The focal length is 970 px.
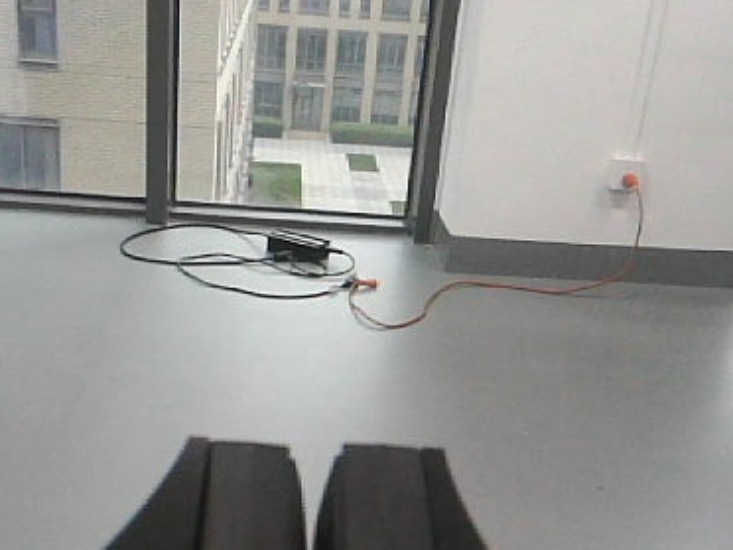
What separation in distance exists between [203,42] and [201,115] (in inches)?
8.76

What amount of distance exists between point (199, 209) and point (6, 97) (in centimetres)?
69.2

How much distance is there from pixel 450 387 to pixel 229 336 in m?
0.55

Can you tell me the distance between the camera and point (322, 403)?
6.706 ft

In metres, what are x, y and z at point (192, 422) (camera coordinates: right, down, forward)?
(-0.347, 0.296, 1.919)

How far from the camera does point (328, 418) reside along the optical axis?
1991 millimetres

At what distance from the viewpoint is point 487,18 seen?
105.76 inches

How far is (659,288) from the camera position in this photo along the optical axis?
114.21 inches

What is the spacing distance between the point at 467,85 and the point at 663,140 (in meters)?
0.57

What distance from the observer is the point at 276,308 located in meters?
2.51

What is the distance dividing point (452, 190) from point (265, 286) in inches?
25.35

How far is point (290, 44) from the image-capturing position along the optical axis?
3.00 m

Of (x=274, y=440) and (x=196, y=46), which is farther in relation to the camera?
(x=196, y=46)

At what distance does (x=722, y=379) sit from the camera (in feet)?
7.73

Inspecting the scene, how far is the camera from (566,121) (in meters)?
2.81

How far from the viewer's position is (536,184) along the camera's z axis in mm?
2858

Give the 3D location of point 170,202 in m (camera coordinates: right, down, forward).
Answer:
(-0.625, -0.235, 3.082)

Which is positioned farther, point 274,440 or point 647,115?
point 647,115

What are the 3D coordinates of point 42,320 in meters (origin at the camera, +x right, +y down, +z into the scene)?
(-0.779, 0.109, 2.292)

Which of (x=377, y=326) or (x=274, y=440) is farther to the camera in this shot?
(x=377, y=326)

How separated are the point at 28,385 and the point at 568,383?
119.4cm
